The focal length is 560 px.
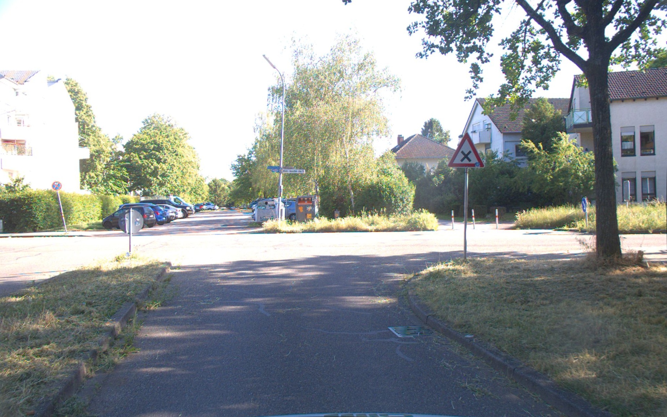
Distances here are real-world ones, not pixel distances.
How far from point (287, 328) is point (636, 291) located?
482 centimetres

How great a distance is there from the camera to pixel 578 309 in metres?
6.90

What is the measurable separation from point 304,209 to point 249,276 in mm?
22308

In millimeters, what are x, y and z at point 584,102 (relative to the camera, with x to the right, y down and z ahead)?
(17366, -6924, 39594)

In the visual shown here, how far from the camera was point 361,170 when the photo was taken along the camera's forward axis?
34.5 metres

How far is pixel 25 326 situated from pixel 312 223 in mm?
24271

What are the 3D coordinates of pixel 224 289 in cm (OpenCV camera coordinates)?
(-211, 148, 1034)

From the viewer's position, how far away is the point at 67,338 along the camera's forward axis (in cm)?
605

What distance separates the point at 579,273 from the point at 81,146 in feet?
240

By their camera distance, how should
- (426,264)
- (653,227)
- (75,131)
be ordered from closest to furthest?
(426,264) → (653,227) → (75,131)

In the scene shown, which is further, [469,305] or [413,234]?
[413,234]

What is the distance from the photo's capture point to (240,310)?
8413 mm

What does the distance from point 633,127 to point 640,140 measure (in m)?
4.91

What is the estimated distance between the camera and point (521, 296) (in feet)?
25.9

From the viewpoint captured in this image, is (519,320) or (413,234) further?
(413,234)

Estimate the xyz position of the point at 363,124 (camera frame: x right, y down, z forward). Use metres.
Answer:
(1.48, -4.69, 34.45)

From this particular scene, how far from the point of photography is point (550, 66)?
1323 centimetres

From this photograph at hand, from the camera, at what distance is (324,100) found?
136 ft

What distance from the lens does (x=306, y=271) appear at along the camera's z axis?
12722 mm

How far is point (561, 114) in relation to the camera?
4773 cm

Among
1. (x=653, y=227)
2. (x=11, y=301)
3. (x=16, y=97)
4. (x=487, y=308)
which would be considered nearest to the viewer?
(x=487, y=308)

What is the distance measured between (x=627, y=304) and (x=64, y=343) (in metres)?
6.55
